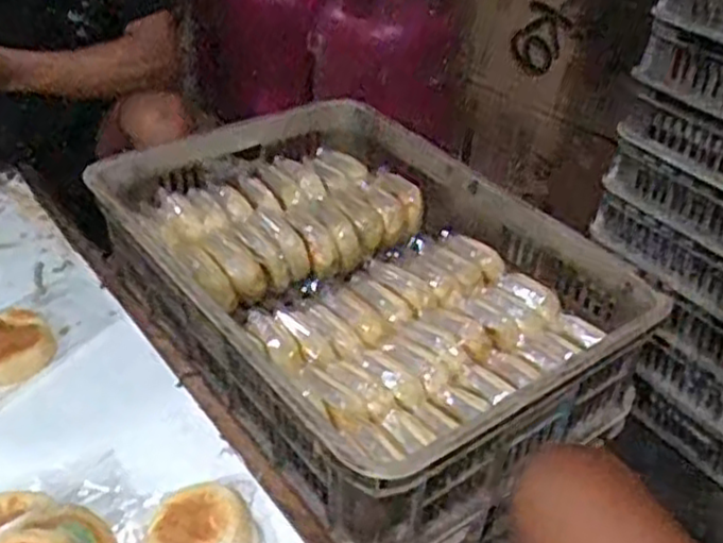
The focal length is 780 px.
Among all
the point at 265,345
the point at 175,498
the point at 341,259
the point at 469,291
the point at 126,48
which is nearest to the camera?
the point at 175,498

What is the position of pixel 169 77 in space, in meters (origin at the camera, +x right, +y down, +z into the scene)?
(-0.291, -0.294, 1.215)

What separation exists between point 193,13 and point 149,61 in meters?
0.104

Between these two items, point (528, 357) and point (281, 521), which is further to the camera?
point (528, 357)

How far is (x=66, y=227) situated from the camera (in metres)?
1.151

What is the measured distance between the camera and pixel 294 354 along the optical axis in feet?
2.698

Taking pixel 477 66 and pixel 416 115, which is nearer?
pixel 477 66

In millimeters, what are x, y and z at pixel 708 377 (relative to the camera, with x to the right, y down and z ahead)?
(479, 146, 1059)

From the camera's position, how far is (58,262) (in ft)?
3.461

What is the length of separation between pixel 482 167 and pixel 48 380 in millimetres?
1147

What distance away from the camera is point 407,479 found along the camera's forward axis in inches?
25.00

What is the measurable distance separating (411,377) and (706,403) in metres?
0.524

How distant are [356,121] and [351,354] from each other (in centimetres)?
43.6

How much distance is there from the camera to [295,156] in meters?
1.190

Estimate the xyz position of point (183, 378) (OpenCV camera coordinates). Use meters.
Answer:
(-0.197, 0.119, 0.874)

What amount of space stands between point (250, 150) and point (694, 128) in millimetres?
626

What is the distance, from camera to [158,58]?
47.06 inches

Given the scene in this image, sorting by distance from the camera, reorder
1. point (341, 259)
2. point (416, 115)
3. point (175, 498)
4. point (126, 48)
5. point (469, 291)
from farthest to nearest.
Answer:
1. point (416, 115)
2. point (126, 48)
3. point (341, 259)
4. point (469, 291)
5. point (175, 498)

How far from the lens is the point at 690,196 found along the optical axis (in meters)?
1.027

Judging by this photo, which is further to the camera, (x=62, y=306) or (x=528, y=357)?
(x=62, y=306)

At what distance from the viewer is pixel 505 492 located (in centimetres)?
76.1

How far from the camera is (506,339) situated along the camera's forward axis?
2.822ft

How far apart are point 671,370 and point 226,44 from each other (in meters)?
0.810
